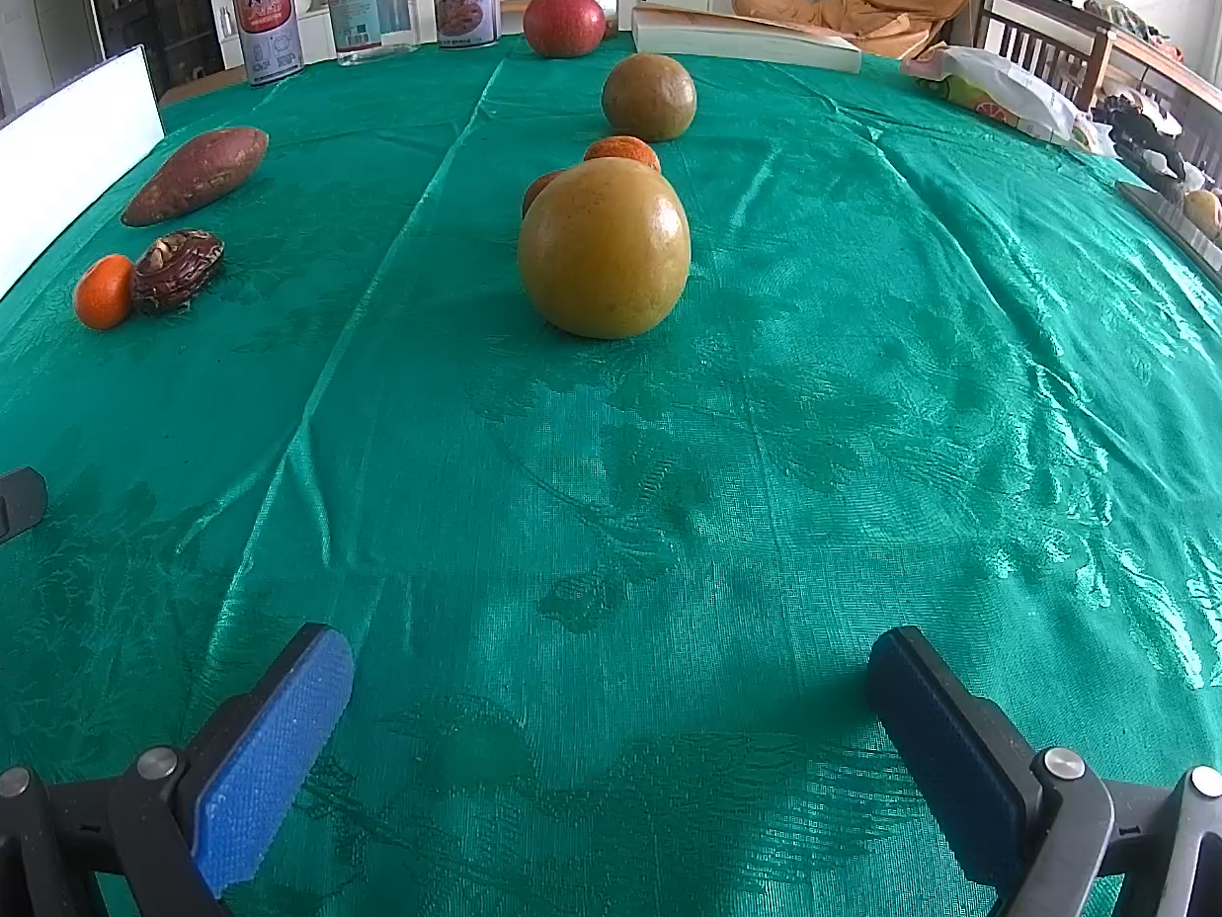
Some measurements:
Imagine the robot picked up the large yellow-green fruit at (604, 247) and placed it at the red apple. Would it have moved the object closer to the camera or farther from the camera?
Farther

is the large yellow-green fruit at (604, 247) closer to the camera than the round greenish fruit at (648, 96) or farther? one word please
Closer

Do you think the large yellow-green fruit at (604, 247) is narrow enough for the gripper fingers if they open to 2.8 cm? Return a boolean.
False

